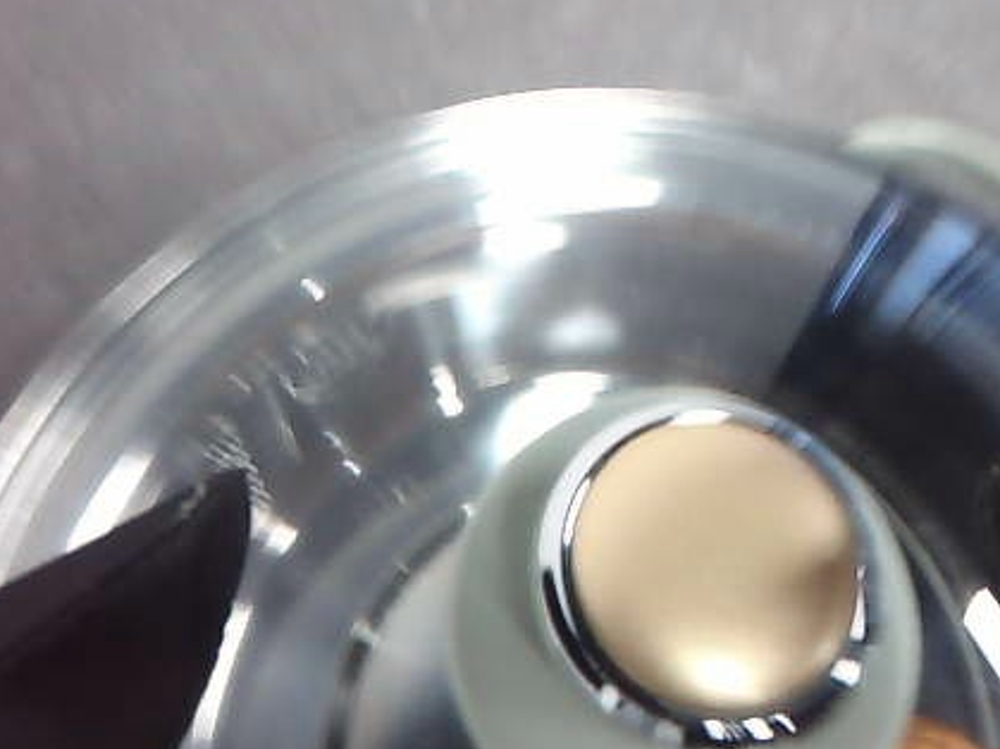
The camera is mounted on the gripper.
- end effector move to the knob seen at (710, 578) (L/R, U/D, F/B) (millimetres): right by 12 / down by 16 / forward by 6
